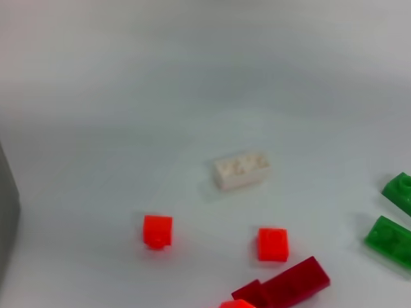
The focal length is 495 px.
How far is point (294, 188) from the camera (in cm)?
30.6
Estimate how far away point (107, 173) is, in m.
0.31
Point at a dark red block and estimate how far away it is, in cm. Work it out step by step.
Pixel: (285, 287)
Edge pixels: (275, 276), (289, 307)
Size in the image = sqrt((289 - 275)**2 + (307 - 276)**2) = 34 px
Physical size ~ 1.7 cm
Depth = focal length * physical size / size in the image = 495 * 1.7 / 34 = 24.8 cm
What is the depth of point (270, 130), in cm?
33.5
